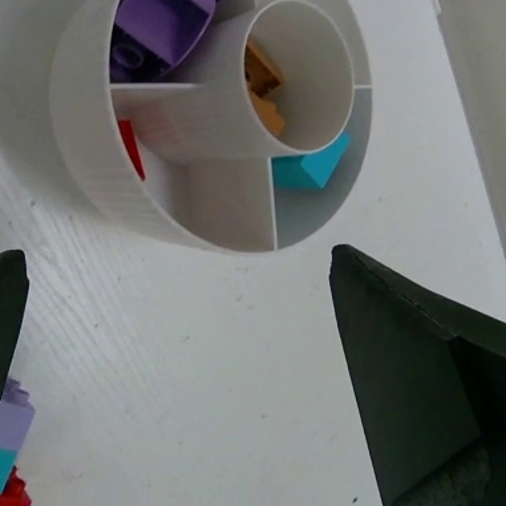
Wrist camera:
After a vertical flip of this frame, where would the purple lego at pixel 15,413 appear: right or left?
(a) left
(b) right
a
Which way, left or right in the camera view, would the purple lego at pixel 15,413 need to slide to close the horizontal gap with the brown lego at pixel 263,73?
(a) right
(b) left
a
